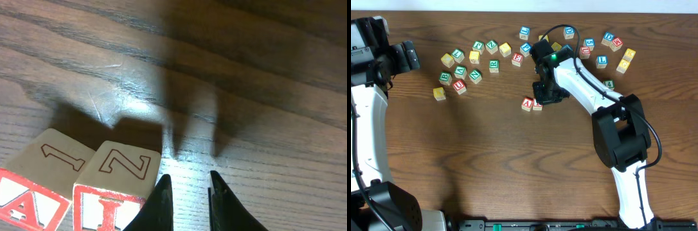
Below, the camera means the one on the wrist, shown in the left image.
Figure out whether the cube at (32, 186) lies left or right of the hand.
Left
